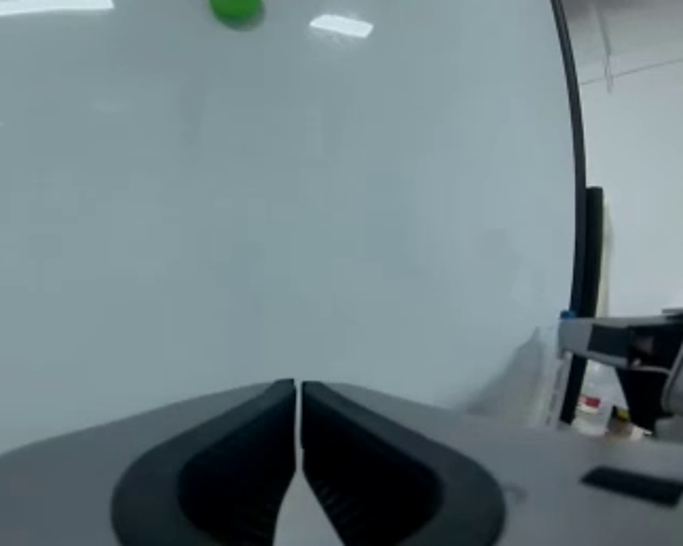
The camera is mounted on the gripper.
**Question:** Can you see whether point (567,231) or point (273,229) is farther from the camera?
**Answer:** Probably point (567,231).

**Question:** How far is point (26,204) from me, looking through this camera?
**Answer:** Around 113 mm.

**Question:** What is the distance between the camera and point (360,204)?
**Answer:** Around 189 mm.

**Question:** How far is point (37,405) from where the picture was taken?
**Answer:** 129 mm from the camera.

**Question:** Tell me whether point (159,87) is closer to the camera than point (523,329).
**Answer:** Yep.

